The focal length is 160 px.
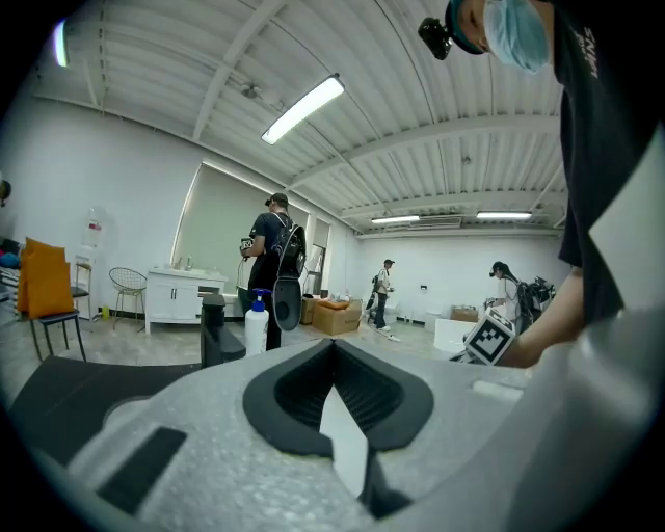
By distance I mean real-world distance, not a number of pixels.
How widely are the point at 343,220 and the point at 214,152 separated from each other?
11.676 ft

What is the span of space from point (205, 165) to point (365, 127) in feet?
8.636

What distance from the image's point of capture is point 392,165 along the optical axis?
231.4cm

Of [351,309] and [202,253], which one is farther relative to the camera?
[351,309]

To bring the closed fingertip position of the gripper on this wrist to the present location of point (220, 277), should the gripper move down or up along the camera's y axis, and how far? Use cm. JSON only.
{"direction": "down", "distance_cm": 15.9}

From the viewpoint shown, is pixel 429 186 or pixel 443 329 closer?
pixel 443 329

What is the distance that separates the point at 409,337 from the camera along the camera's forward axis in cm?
284.8

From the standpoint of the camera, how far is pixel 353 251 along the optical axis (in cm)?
527.1

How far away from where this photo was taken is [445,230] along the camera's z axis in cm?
358.5

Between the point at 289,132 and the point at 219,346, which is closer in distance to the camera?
the point at 219,346

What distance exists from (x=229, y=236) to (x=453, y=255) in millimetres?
5211

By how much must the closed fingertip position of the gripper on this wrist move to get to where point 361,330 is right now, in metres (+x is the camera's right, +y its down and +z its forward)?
(0.567, 1.341, 2.922)

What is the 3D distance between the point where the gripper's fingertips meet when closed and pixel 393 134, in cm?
251.1

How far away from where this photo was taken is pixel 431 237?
13.275ft

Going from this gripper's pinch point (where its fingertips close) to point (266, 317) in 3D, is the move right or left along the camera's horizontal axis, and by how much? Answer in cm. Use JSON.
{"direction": "left", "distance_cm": 17.2}

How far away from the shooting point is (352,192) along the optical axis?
3.395 m

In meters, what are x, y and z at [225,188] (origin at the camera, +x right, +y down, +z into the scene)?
(-1.910, -1.330, 2.344)

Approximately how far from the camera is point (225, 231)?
2415 mm

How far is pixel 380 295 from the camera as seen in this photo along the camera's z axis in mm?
3512

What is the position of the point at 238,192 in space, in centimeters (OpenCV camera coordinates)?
(-175.9, -130.9, 253.6)

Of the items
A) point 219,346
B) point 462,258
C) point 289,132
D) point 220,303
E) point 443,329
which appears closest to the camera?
point 219,346

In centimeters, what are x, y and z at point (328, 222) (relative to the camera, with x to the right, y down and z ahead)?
(-11.5, -114.9, 443.0)

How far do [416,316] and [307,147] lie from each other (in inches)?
185.09

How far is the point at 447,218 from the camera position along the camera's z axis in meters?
3.358

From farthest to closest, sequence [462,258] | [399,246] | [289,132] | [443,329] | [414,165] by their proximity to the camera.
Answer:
[399,246] > [462,258] > [414,165] > [289,132] > [443,329]

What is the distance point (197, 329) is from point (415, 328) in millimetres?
4330

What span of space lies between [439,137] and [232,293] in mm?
3846
